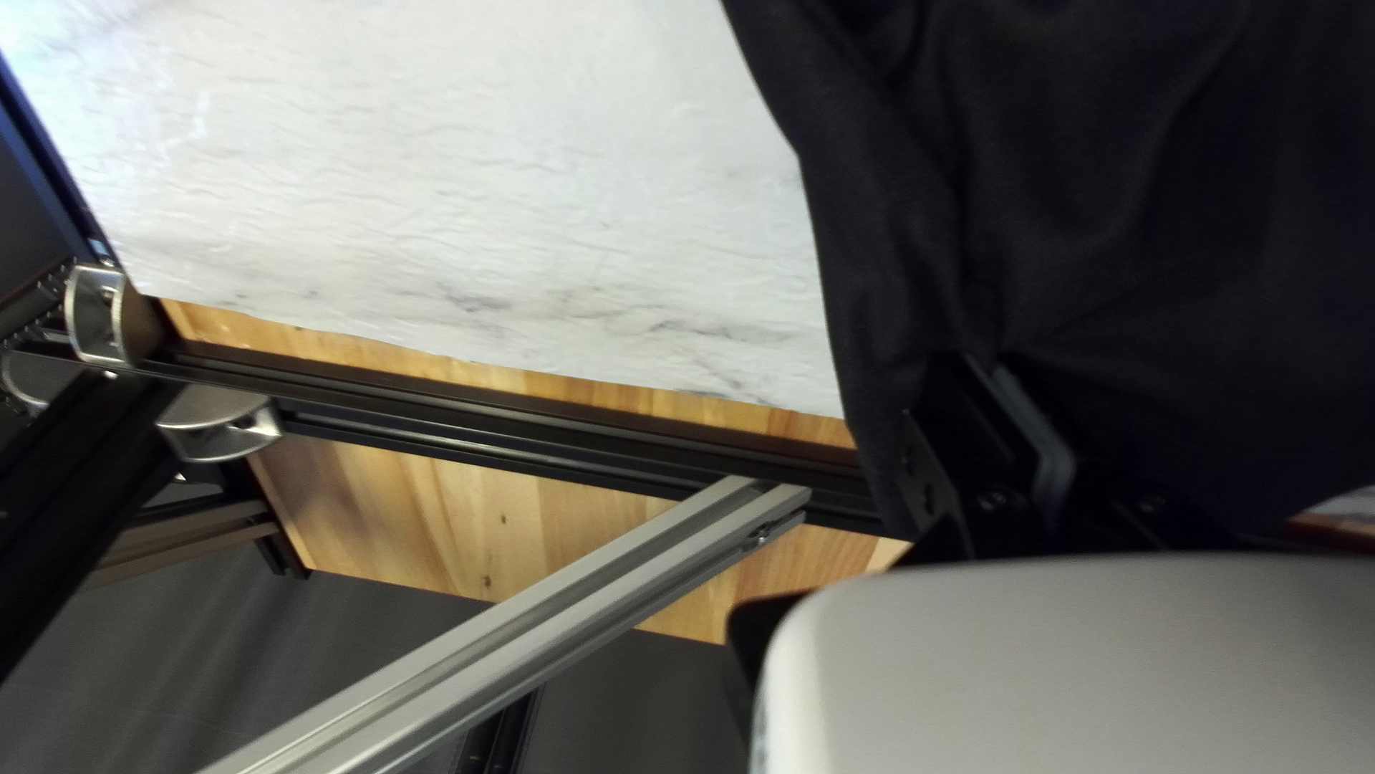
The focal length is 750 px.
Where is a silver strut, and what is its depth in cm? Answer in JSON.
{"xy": [536, 645], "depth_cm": 20.6}
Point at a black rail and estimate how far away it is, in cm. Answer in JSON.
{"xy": [483, 426], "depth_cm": 26.0}
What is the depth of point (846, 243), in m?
0.166
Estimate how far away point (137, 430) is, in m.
0.250
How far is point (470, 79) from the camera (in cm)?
17.9
